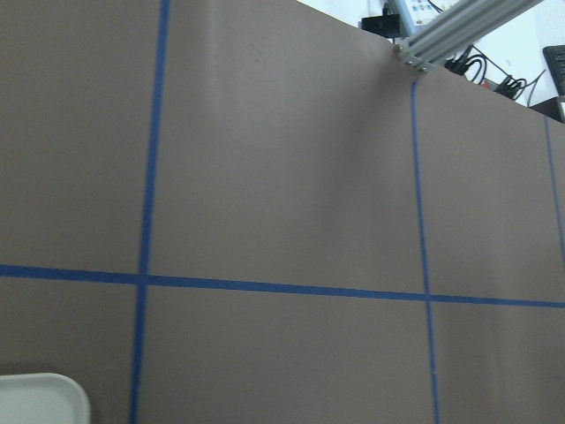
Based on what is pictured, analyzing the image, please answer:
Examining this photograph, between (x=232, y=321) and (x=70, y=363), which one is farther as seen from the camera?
(x=232, y=321)

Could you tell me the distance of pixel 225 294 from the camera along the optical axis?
0.437 meters

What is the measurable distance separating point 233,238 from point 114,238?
0.402 feet

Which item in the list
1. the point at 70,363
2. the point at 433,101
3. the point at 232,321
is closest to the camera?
the point at 70,363

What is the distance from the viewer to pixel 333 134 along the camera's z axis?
0.550 metres

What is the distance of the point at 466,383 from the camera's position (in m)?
0.552

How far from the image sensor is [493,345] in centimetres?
59.0

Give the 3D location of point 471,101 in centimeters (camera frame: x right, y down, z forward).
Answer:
(32.2, -19.3, 69.9)

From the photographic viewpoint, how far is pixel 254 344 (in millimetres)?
439

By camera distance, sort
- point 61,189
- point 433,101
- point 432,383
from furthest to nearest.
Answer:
point 433,101
point 432,383
point 61,189

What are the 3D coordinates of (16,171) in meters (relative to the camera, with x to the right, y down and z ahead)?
(-0.245, -0.039, 0.376)

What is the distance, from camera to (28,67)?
1.313ft

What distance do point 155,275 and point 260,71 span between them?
28.3cm

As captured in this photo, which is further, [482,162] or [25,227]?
[482,162]

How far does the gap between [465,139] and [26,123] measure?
0.611 metres

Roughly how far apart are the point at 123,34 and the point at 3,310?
0.996 feet

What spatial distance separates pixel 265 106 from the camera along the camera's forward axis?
20.15 inches

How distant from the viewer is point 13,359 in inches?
13.57

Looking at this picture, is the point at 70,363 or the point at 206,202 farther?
the point at 206,202

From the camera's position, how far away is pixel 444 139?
64.7 cm

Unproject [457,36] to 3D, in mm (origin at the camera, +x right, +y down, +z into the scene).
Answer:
(262, -267, 615)

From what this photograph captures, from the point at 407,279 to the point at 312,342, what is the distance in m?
0.167

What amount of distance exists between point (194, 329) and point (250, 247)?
10.6 cm
